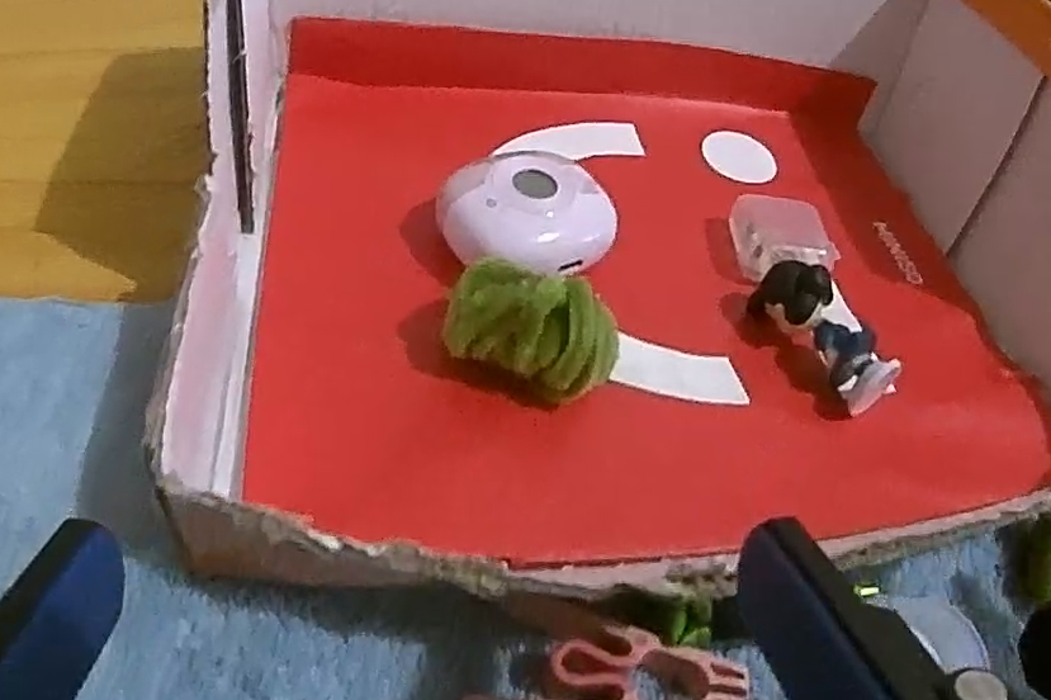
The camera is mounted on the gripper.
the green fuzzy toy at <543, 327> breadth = 1.0 inches
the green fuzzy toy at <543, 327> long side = 1.7 inches
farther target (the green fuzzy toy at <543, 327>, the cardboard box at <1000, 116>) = the cardboard box
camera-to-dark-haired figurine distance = 8.4 inches
